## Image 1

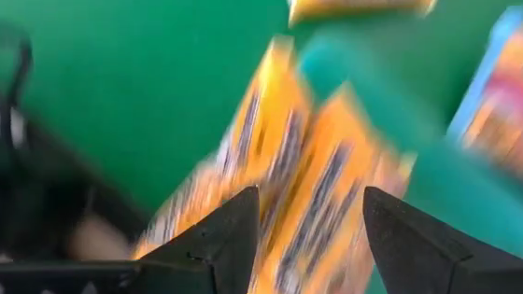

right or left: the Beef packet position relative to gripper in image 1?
Right.
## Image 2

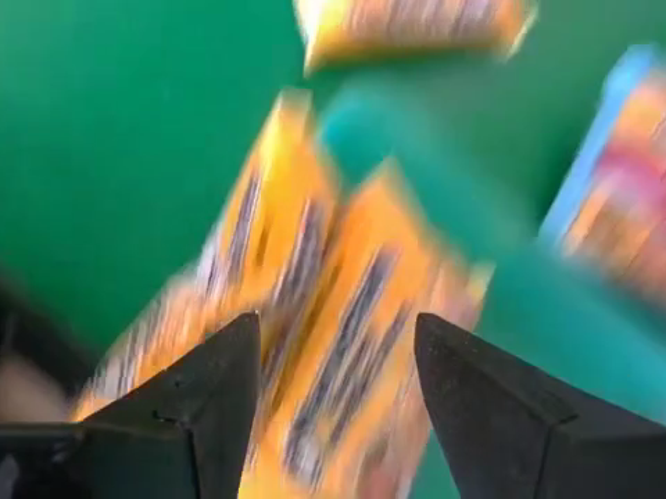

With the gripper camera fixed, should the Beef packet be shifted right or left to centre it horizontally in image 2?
Left.
